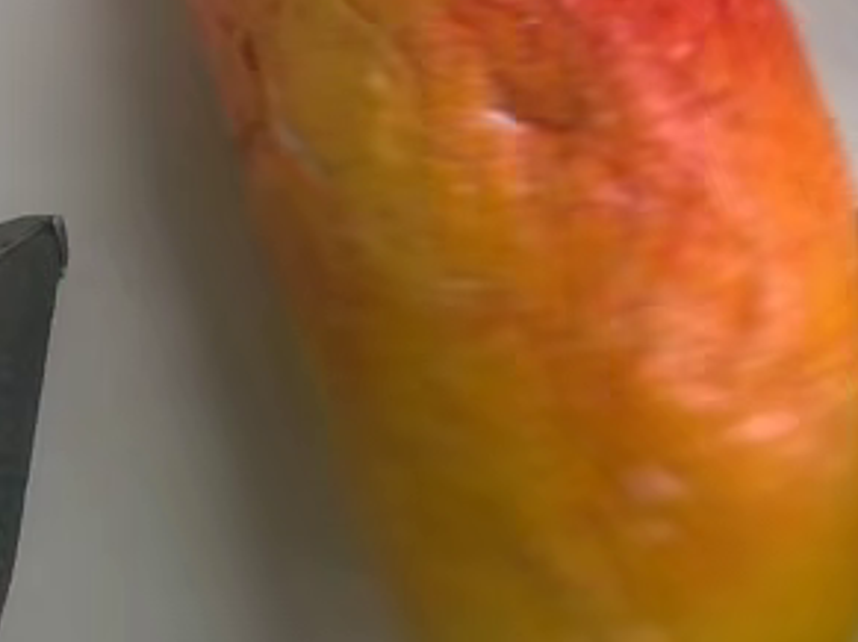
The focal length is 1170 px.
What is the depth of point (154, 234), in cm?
10.8
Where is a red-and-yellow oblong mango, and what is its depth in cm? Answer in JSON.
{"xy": [552, 195], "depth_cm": 7.1}
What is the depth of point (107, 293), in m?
0.105
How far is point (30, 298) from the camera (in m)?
0.092
